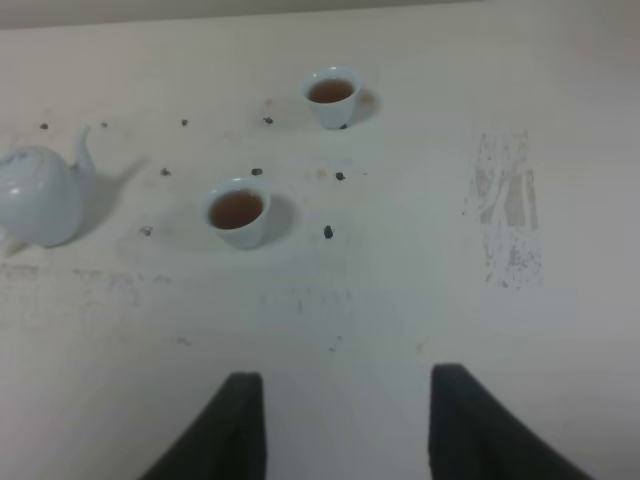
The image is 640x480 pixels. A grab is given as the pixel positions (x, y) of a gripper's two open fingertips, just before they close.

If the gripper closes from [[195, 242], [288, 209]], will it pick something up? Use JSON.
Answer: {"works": true}

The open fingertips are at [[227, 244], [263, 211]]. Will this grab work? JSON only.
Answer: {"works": false, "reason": "too_narrow"}

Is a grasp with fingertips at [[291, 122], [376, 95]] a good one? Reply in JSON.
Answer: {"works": true}

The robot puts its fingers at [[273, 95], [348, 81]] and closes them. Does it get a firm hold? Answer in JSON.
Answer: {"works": false, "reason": "slips"}

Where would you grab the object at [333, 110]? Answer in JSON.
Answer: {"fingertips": [[293, 115], [375, 101]]}

